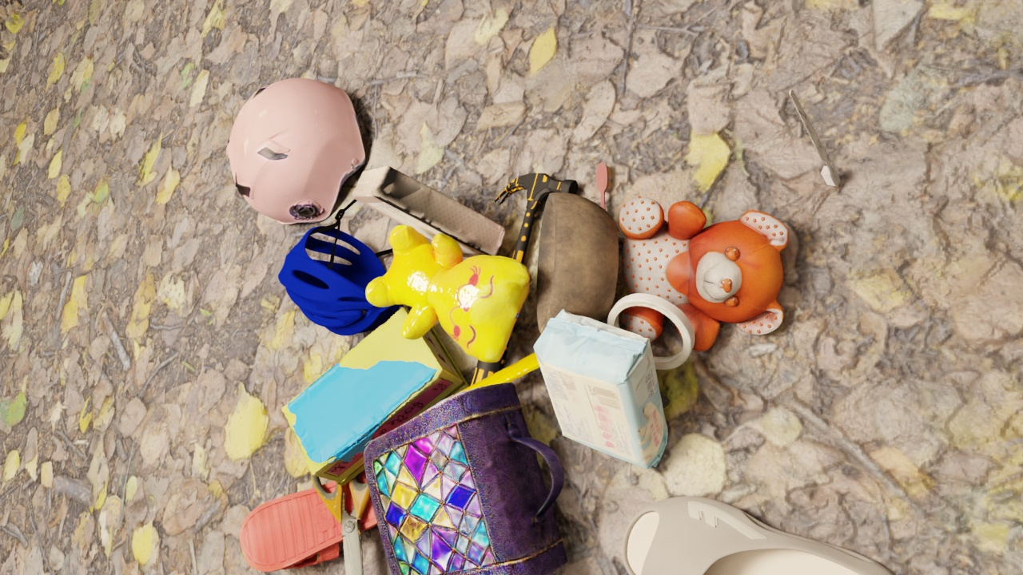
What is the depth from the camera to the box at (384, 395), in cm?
96.4
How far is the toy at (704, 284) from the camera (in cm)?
76.3
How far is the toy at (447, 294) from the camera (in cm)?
89.9
